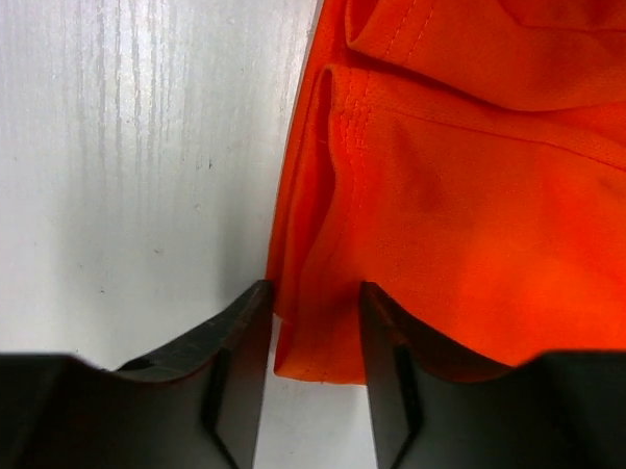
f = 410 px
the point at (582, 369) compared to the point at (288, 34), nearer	the point at (582, 369)
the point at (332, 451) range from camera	7.0 inches
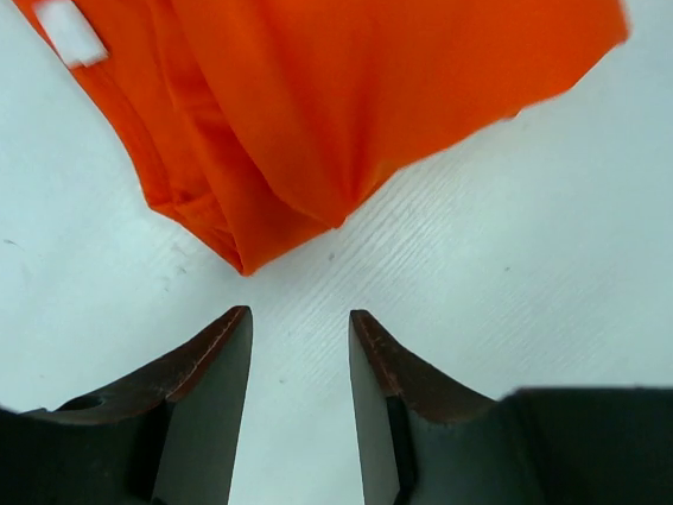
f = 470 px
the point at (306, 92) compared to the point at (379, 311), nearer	the point at (306, 92)
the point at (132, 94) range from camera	8.0 inches
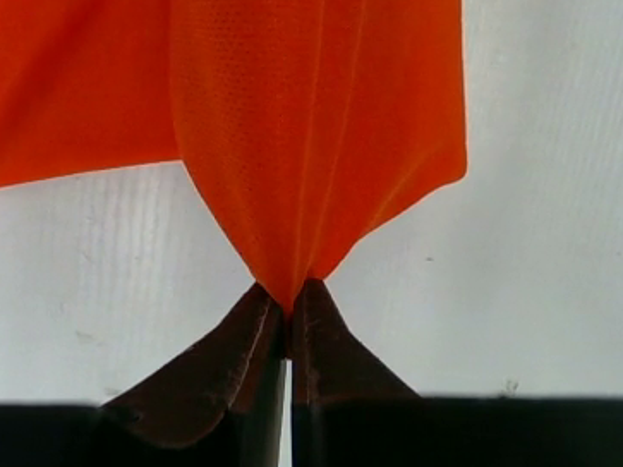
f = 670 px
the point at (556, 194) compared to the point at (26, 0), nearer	the point at (26, 0)
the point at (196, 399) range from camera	3.2 inches
